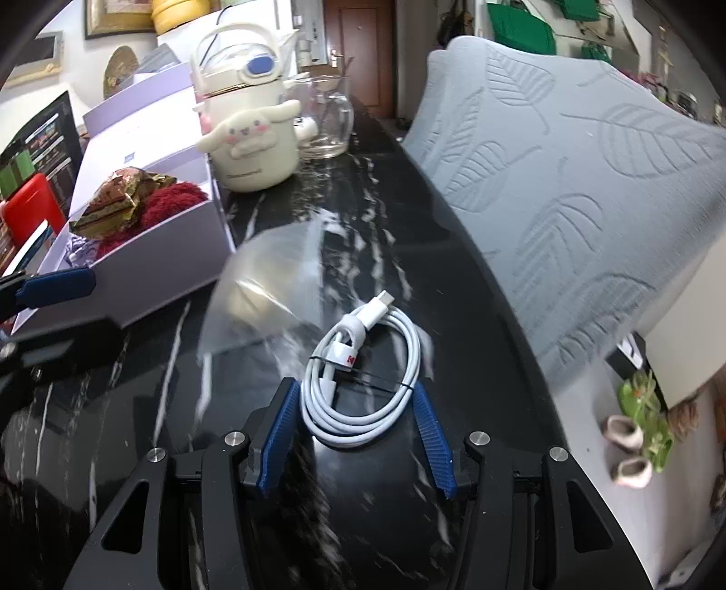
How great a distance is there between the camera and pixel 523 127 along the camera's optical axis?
224 millimetres

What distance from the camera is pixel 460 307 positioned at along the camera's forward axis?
162mm

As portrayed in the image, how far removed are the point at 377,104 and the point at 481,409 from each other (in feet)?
13.18

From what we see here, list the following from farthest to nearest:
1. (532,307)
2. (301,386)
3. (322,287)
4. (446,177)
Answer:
1. (446,177)
2. (532,307)
3. (322,287)
4. (301,386)

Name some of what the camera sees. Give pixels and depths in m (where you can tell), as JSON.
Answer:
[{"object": "coiled white cable", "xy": [363, 386]}, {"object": "black marble table", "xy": [363, 218], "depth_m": 0.223}, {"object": "glass jug", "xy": [328, 122]}]

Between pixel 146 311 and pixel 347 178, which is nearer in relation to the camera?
pixel 146 311

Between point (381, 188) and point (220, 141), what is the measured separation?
162 mm

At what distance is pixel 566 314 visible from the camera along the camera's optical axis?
18.8 centimetres

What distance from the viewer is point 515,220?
0.24 meters

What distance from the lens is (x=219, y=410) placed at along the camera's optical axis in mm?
124

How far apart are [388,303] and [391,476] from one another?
8.7cm

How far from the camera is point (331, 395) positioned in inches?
4.81

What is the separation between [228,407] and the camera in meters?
0.12

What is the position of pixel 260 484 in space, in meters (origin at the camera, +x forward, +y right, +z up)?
(0.062, -0.027, -0.048)

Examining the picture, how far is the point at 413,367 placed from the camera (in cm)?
12.9

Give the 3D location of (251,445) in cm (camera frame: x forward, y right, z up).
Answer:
(7.3, -3.2, -4.1)

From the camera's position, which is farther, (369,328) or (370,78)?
(370,78)

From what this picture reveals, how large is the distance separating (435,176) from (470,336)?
317 millimetres
